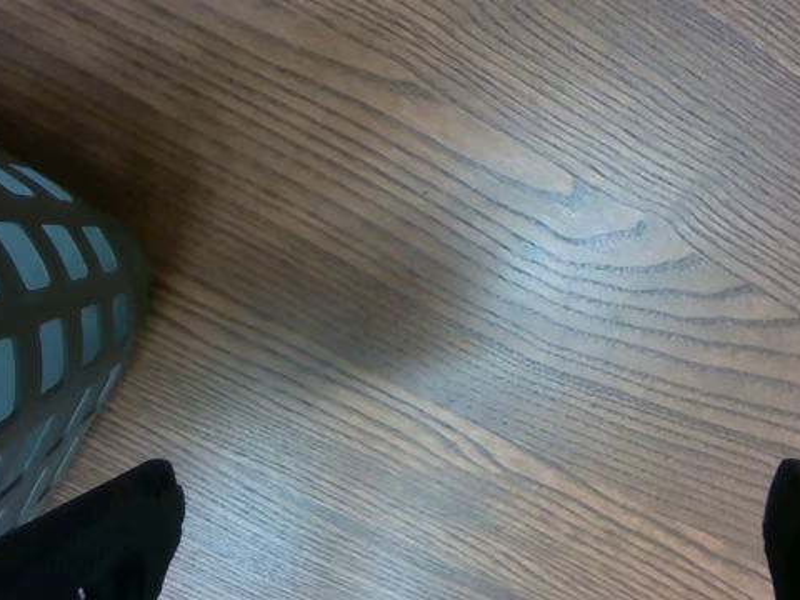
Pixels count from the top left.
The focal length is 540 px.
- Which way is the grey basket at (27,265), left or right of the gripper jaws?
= left
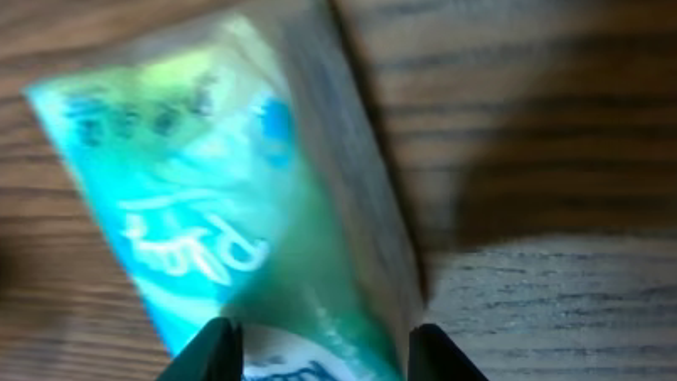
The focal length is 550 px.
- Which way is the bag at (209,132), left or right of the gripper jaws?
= left
